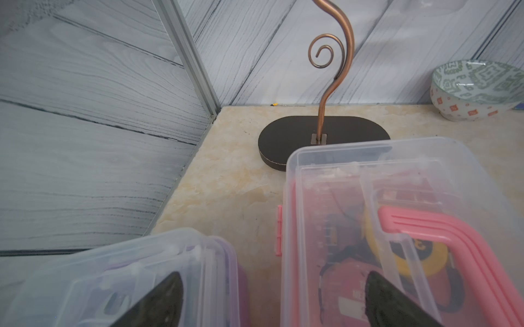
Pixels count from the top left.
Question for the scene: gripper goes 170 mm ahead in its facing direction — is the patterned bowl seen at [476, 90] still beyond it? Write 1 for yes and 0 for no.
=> 1
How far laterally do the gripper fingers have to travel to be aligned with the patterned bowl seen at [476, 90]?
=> Best guess: 33.9 cm to the right.
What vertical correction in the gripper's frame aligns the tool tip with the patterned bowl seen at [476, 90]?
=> Shift 6.5 cm up.
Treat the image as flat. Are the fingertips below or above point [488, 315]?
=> In the image, the fingertips are above point [488, 315].
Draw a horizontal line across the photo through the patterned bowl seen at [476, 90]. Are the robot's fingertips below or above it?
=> The robot's fingertips appear below the patterned bowl seen at [476, 90] in the photo.
